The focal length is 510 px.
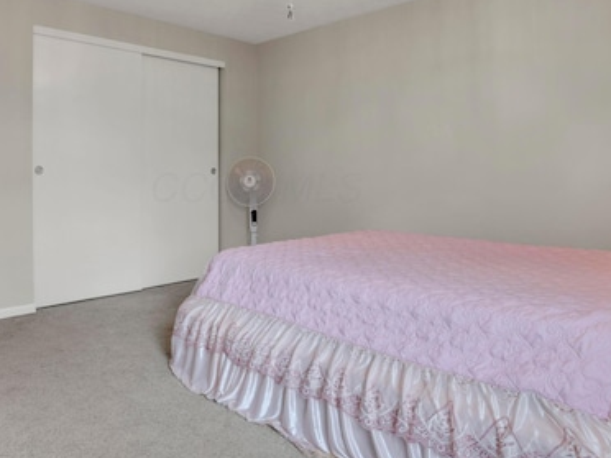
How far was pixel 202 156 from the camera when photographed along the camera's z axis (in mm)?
4462

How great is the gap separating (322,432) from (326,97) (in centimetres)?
295

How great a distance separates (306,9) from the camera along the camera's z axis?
372 cm

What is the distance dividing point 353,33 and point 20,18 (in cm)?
242

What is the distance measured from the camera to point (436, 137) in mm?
3612

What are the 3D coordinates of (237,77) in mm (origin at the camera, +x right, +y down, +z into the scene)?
(-637, -1405, 4603)

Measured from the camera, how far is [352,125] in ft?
13.3

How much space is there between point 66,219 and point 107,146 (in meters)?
0.63

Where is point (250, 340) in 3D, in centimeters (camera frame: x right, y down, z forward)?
(-23, 45, 211)

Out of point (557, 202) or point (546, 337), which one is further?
point (557, 202)

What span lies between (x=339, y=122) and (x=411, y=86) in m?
0.68

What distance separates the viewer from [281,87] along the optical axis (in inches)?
179

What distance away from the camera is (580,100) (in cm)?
300

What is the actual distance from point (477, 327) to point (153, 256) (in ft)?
10.4

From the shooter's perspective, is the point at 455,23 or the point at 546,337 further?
the point at 455,23

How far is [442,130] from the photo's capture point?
11.7 feet

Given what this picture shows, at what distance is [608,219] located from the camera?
2.99 meters

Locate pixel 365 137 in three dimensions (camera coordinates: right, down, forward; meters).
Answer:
(0.45, -0.72, 3.99)

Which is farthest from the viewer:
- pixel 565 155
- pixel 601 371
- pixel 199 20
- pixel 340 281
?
pixel 199 20

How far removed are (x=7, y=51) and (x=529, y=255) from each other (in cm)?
329

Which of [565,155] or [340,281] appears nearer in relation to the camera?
[340,281]

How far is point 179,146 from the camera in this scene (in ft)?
14.0

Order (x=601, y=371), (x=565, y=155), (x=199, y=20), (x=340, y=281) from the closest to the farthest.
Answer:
(x=601, y=371)
(x=340, y=281)
(x=565, y=155)
(x=199, y=20)
